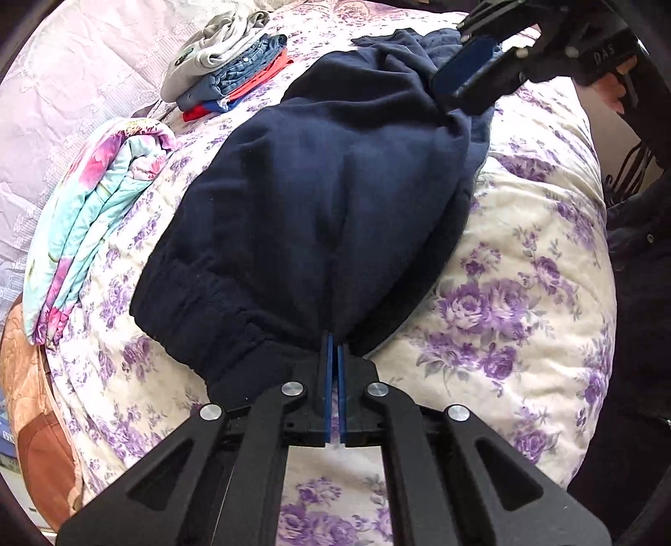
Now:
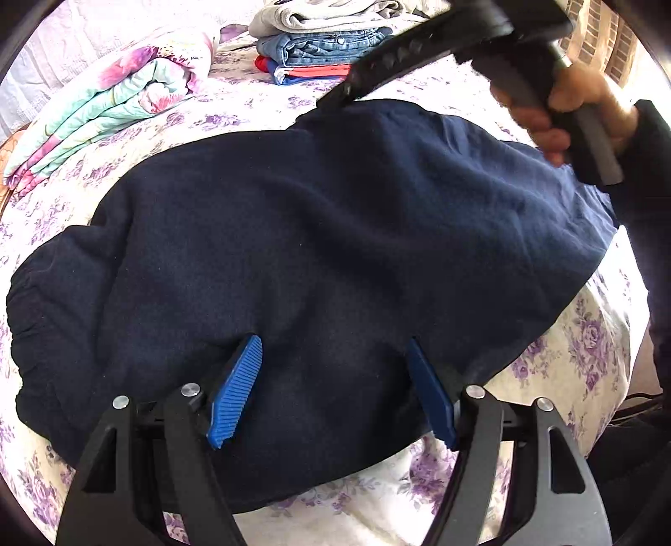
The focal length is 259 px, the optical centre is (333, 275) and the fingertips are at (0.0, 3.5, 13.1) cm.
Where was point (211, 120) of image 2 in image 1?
[216, 141]
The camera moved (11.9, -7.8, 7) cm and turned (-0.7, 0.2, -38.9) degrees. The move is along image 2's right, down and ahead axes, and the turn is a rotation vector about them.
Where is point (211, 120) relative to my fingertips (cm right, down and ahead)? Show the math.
Match in image 1: (216, 141)
Lens distortion: too large to triangulate
Depth by eye ~ 21.5 cm
Right of the camera ~ -12.8 cm
Down from the camera ~ -16.4 cm
Offset = (right, down, depth) - fingertips = (-12.8, -16.4, 21.5) - (0.0, 3.5, 13.1) = (-12.8, -19.9, 8.4) cm
Is that point where the fingertips would close? no
